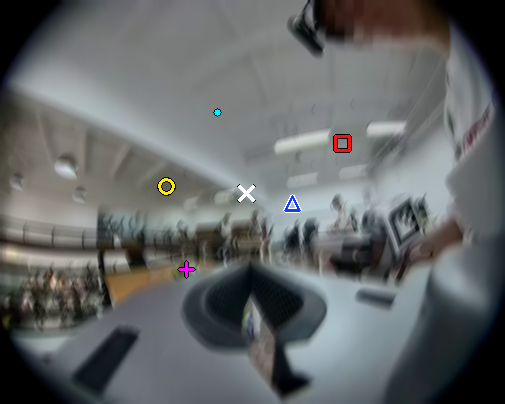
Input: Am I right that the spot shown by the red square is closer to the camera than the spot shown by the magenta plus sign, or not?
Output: no
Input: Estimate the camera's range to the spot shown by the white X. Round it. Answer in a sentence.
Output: The distance from the camera to the spot shown by the white X is 3.5 m.
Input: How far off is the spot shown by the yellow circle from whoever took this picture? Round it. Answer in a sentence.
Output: Seen from the camera, the spot shown by the yellow circle lies at a depth of 5.2 m.
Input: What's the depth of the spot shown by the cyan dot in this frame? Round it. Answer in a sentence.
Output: From the viewpoint of this photo, the spot shown by the cyan dot is 2.2 m away.
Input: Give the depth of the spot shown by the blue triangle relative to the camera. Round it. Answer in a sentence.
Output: Looking through the camera, the spot shown by the blue triangle is about 5.7 m away.
